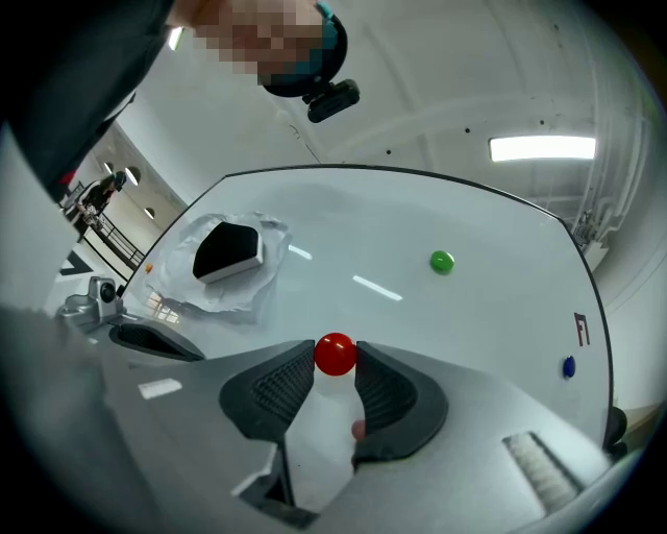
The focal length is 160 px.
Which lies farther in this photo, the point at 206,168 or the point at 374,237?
the point at 206,168

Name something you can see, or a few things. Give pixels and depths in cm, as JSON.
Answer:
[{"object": "green magnet", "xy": [441, 261], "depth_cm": 17.4}, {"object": "small red magnet", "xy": [337, 355], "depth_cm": 10.5}]

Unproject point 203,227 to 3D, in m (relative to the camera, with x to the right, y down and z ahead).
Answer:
(-0.290, -0.080, 0.281)

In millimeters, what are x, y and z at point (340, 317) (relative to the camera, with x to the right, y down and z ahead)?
(5, 56, 161)

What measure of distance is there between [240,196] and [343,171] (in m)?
0.284

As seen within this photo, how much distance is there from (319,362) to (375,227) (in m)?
0.192

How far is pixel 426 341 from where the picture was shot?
13.3 cm

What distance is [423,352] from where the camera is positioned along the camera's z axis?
0.422ft

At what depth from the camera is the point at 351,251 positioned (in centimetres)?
20.9

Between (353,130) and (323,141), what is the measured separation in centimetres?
48.2

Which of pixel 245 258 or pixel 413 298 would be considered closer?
pixel 413 298

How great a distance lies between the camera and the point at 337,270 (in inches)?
7.67

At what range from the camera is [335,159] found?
214.6cm

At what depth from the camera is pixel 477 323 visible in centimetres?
13.1

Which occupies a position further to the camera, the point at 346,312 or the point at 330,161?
the point at 330,161

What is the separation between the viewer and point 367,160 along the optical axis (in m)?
2.016

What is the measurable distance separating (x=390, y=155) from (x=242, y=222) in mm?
2325

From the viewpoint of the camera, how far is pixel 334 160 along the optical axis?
2.164 metres
